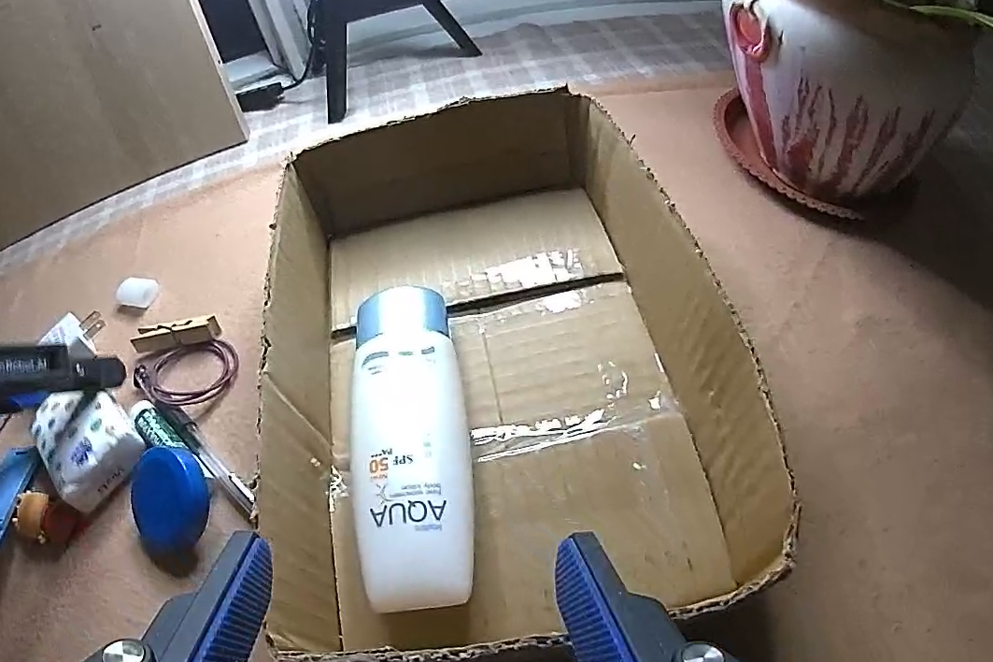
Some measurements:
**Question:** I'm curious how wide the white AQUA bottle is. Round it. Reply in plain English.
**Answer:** The white AQUA bottle has a width of 5 cm.

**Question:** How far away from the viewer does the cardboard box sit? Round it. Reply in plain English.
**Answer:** The picture puts the cardboard box at a depth of 24 cm.

